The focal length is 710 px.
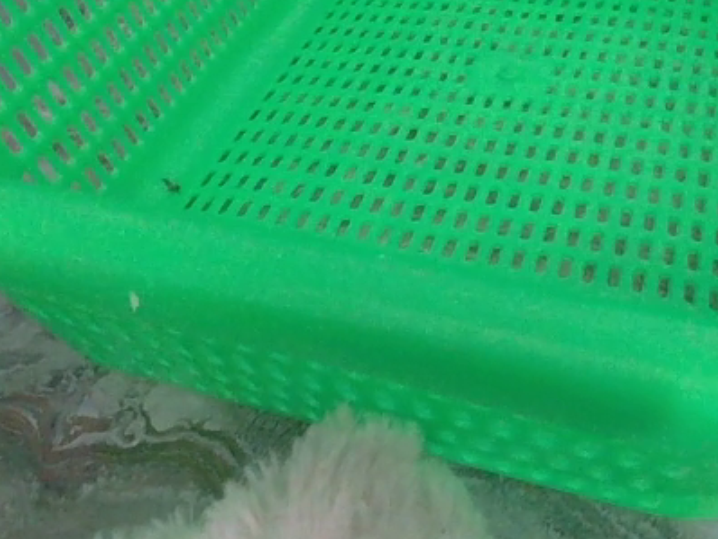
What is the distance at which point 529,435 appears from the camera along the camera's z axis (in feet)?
0.377

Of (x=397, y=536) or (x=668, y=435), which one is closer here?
(x=668, y=435)

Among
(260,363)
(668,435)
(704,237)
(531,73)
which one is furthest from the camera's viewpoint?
(531,73)

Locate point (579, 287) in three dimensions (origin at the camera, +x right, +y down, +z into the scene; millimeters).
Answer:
(59, 5, 188)

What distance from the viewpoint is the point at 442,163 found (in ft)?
0.764

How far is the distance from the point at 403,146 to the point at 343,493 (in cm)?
15.3

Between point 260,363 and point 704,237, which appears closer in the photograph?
point 260,363

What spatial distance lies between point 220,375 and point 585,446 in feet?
0.258

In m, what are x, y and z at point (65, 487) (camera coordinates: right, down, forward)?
(-0.072, 0.054, 0.173)

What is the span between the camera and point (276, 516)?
0.102m

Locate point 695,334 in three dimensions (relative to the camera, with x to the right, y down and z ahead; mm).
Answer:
(32, 6, 65)

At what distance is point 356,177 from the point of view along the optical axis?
0.229 metres

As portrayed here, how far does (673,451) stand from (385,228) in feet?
0.500

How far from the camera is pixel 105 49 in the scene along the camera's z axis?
22.4 centimetres

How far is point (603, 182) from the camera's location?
214 millimetres

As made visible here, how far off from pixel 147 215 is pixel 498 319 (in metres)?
0.042

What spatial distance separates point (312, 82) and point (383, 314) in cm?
21.4

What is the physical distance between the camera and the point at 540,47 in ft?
0.880

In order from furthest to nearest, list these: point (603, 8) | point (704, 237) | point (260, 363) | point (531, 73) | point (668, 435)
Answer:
point (603, 8), point (531, 73), point (704, 237), point (260, 363), point (668, 435)

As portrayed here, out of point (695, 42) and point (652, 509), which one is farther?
point (695, 42)

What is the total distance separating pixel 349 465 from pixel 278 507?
0.48 inches

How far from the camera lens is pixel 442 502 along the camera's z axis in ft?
0.341

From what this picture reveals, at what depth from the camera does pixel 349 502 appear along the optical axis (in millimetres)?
102
